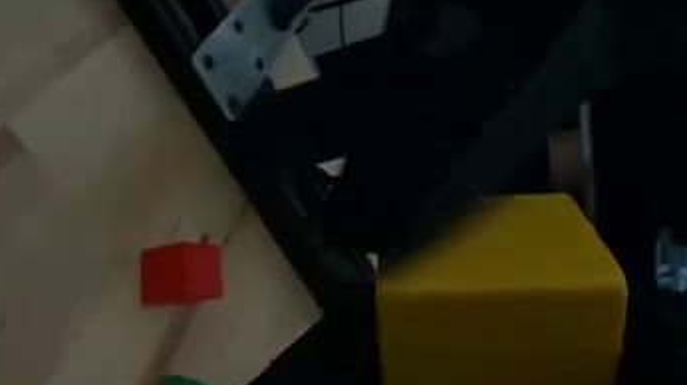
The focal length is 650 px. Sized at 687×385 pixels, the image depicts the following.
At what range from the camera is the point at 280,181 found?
45.7 centimetres

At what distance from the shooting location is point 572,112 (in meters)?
0.100

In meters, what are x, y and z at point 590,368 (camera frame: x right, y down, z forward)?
(0.030, 0.021, 0.075)

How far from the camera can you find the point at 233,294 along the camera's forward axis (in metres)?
0.426

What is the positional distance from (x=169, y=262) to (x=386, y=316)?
297mm

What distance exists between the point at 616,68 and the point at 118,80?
319 mm

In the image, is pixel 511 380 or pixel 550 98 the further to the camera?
pixel 550 98

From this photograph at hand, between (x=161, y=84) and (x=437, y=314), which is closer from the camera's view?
(x=437, y=314)

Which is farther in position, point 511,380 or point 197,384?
point 197,384

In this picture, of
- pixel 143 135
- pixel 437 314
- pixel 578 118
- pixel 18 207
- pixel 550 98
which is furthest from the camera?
pixel 143 135

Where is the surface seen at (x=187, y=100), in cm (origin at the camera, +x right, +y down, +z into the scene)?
(-9.6, -5.8, 42.0)

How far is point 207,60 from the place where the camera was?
41.4cm

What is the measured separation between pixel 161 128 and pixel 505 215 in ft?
1.100

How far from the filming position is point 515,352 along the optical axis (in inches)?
2.91

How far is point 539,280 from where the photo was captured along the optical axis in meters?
0.072

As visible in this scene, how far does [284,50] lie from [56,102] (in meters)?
0.226

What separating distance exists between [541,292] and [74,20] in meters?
0.343

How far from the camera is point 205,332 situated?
15.56 inches

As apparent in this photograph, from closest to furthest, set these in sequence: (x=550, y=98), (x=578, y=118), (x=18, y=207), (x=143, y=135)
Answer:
(x=550, y=98) < (x=578, y=118) < (x=18, y=207) < (x=143, y=135)

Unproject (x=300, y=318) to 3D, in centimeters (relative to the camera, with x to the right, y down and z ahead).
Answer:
(-3.1, 9.5, 49.1)

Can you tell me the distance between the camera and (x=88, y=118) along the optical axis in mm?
350

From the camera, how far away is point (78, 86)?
35.0cm

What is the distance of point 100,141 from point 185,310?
0.106 metres
